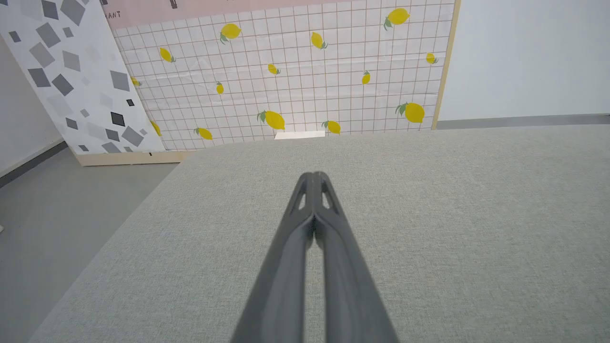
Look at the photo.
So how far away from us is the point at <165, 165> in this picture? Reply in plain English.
The depth is 121.3 centimeters.
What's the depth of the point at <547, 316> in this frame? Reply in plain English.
About 18.5 centimeters from the camera.
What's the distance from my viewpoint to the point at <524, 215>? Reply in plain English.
Estimated at 26.6 centimeters.
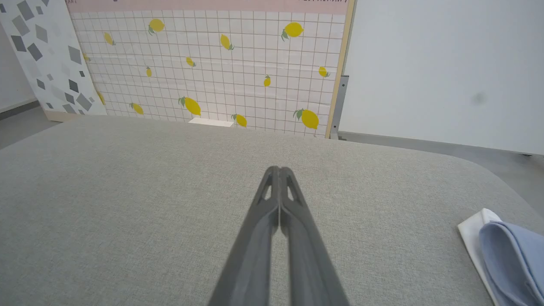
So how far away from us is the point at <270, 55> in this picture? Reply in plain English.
The depth is 88.5 centimeters.
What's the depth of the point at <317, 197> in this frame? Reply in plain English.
About 31.8 centimeters from the camera.
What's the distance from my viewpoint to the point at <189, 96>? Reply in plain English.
Estimated at 106.1 centimeters.
